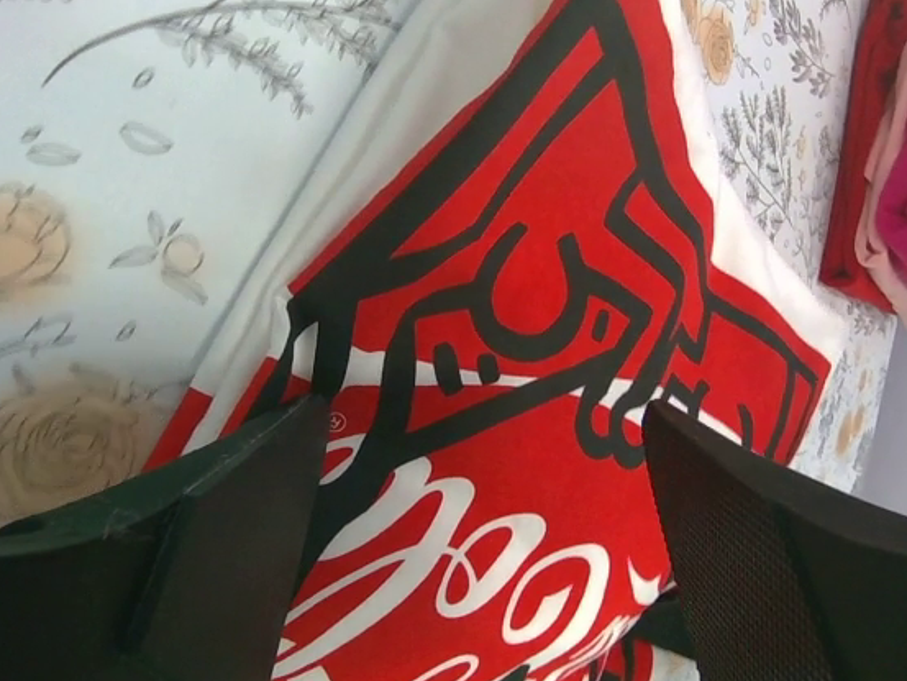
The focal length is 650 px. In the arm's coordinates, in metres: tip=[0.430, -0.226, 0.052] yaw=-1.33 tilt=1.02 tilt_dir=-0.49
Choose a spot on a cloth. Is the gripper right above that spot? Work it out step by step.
Cloth: at (893, 15)
Going straight down, the gripper lands at: (447, 403)
Offset right in the picture ~ 0.381 m
Offset up in the picture ~ 0.167 m
Picture right, in the arm's axes = (cos(yaw), sin(yaw)) = (cos(-1.33), sin(-1.33)) = (0.238, -0.971)
Picture up, in the arm's axes = (-sin(yaw), cos(yaw)) = (0.971, 0.238)
Move = offset right * picture right + offset up * picture up = 0.381 * (0.238, -0.971) + 0.167 * (0.971, 0.238) = (0.253, -0.330) m
Goal = tip + move = (0.430, -0.226) + (0.253, -0.330) = (0.683, -0.556) m
Distance to move = sqrt(0.253**2 + (-0.330)**2) = 0.416 m
Lined up (within 0.02 m)? 0.416 >= 0.02, so no
